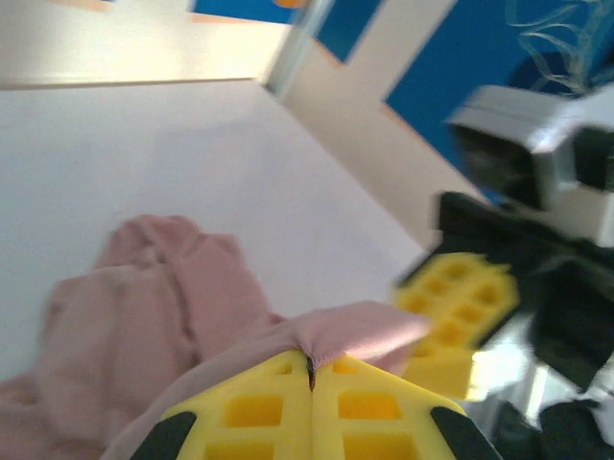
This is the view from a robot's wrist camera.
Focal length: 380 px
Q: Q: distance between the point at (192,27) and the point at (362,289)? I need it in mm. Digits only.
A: 503
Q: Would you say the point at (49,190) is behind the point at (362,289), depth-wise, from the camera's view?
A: No.
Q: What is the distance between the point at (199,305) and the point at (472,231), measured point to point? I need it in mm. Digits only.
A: 263
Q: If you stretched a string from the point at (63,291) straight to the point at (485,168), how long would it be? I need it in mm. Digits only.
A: 356
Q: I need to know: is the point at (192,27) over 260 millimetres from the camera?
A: Yes.
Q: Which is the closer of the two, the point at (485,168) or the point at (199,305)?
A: point at (485,168)
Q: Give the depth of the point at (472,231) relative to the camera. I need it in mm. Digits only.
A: 192
